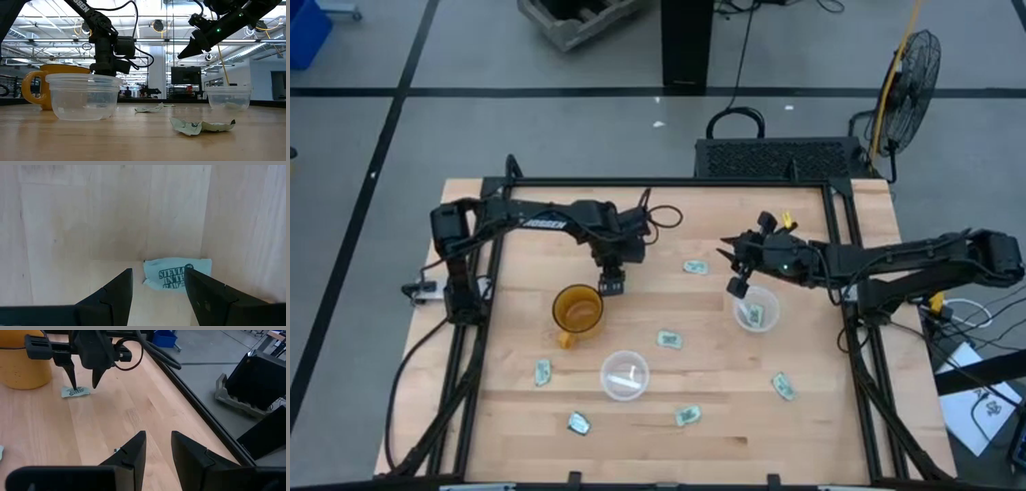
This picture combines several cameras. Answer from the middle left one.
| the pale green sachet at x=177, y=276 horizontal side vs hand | right |
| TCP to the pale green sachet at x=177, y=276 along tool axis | 5 millimeters |
